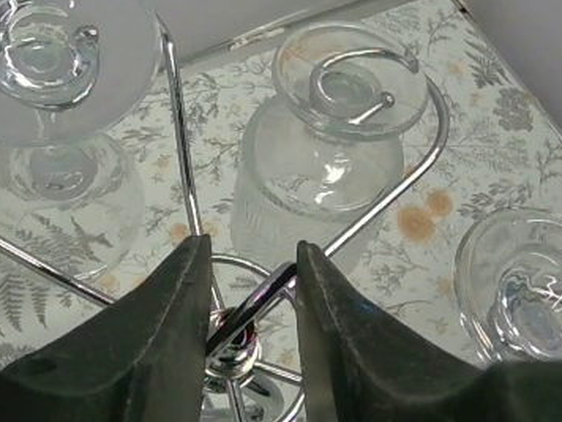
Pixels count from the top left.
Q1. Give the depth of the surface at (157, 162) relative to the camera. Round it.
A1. 55 centimeters.

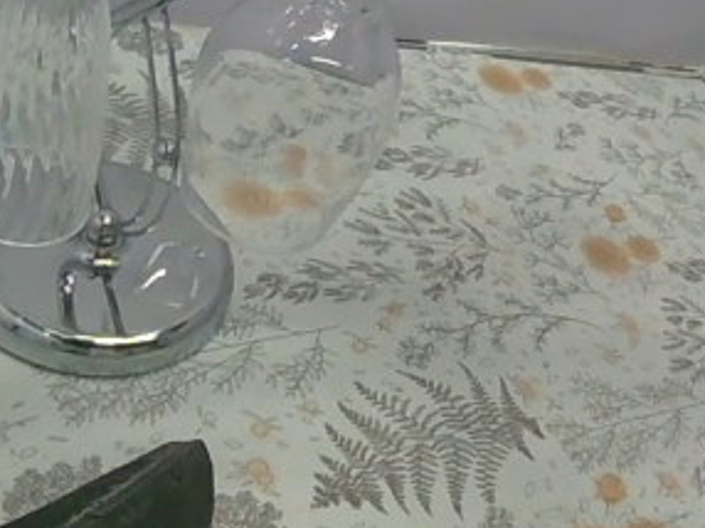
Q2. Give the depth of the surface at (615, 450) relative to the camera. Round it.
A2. 58 centimeters.

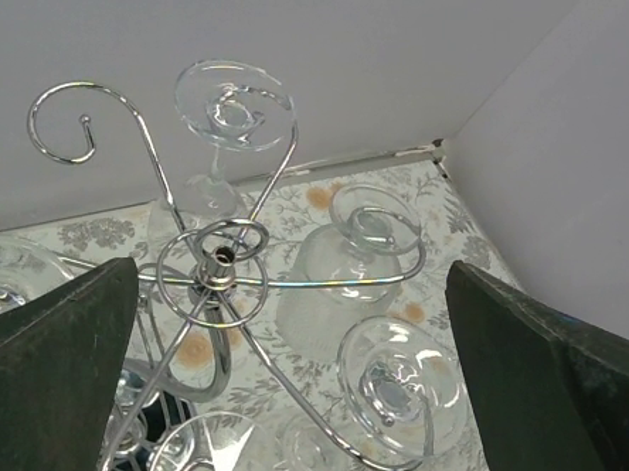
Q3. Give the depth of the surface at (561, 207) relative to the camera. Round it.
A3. 82 centimeters.

